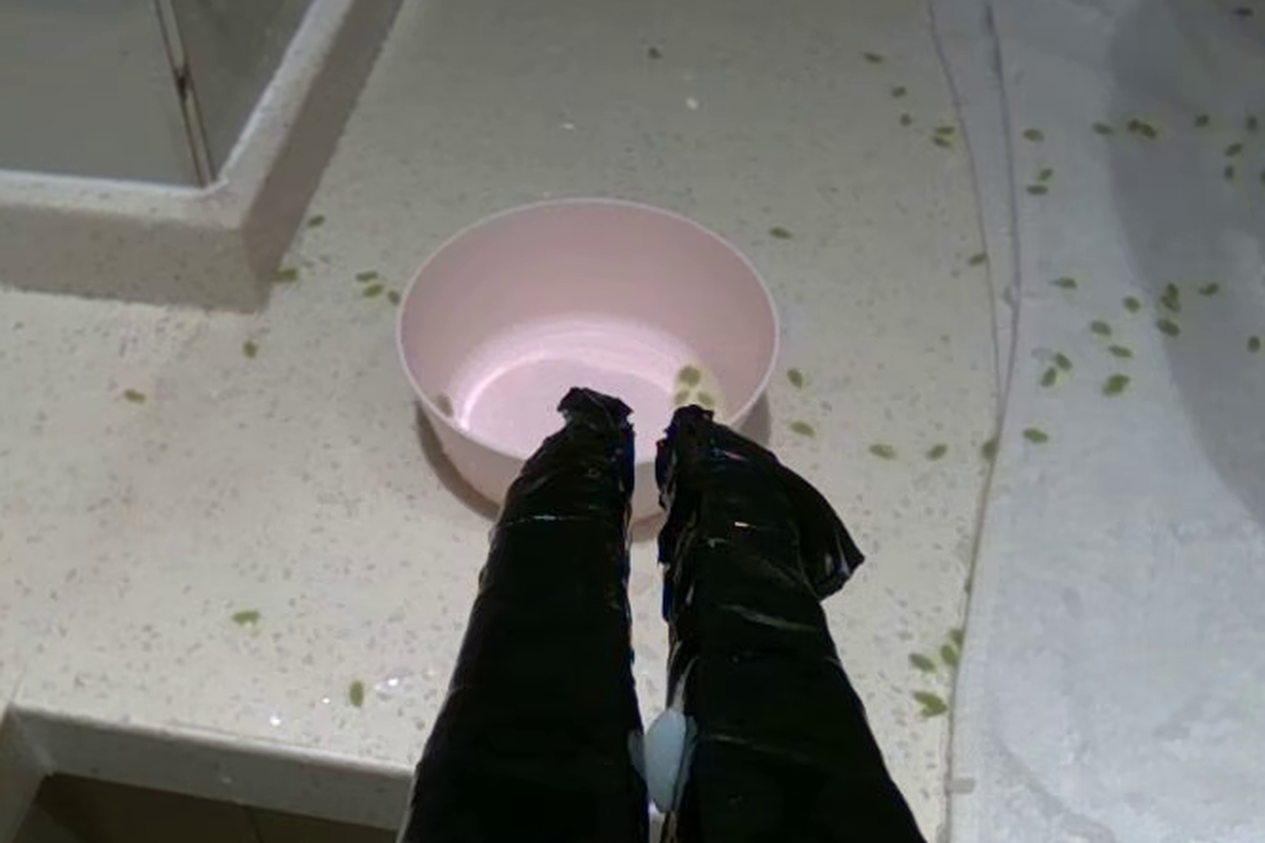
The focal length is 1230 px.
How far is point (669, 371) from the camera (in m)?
0.450
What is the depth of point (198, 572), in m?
0.391
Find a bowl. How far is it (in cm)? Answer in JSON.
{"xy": [584, 293], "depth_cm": 45.1}
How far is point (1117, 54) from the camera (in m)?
0.564
